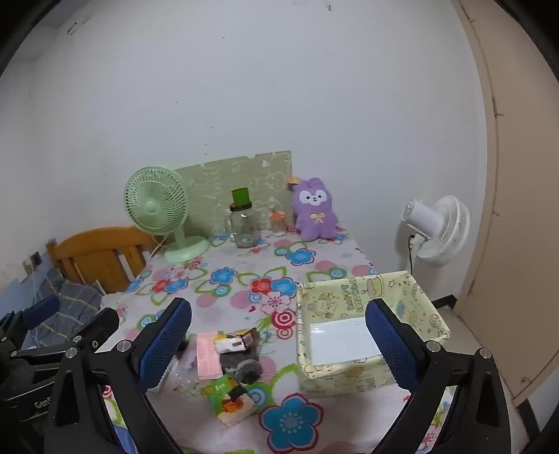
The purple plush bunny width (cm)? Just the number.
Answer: 11.9
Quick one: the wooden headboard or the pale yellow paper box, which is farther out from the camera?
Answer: wooden headboard
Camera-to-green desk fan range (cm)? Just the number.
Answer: 52.8
